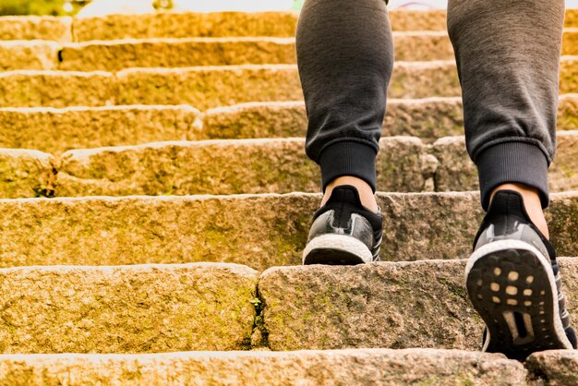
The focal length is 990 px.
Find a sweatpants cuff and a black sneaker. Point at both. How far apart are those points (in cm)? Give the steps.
Sweatpants cuff: pixel (512, 169), depth: about 134.0 cm
Black sneaker: pixel (517, 283), depth: about 127.8 cm
Gap in the image plane: about 14.8 cm
Depth gap = 134.0 - 127.8 = 6.2 cm
Distance = sqrt(gap in the image plane^2 + depth gap^2) = sqrt(14.8^2 + 6.2^2) = 16.0 cm
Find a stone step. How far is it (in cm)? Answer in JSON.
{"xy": [225, 167], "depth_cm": 207.5}
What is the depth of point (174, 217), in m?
1.818
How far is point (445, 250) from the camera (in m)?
1.796
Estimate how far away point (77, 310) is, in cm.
154.3
